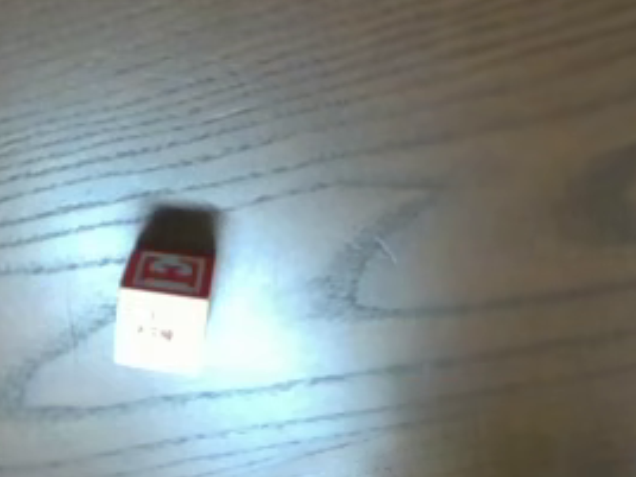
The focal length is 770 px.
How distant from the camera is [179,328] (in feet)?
0.839

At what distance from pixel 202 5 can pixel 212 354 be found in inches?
5.21

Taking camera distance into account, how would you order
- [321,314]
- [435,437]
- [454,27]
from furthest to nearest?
1. [435,437]
2. [321,314]
3. [454,27]

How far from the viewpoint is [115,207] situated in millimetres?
268

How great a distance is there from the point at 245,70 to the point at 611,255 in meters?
0.146

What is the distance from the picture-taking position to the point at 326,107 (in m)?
0.254

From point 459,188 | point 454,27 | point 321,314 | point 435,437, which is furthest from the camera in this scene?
point 435,437

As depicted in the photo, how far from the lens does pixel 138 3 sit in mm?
236

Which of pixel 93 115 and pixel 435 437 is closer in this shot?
pixel 93 115

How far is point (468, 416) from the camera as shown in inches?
12.40

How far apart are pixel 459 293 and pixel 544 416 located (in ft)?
0.223

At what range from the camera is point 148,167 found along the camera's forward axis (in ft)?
0.857

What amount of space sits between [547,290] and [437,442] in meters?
0.078

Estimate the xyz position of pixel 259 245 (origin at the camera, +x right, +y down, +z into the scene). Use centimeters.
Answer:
(-2.1, 0.2, 27.7)

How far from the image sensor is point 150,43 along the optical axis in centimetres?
24.2

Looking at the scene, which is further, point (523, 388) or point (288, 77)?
point (523, 388)

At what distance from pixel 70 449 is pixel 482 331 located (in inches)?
6.80

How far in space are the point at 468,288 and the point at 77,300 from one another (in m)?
0.144

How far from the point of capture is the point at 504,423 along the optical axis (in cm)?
31.7

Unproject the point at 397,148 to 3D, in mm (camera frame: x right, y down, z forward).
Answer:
(26, -31, 262)

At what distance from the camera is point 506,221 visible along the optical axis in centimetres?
27.6

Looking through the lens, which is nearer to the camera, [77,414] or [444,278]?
[444,278]

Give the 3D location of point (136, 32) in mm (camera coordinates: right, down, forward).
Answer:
(-58, -66, 240)
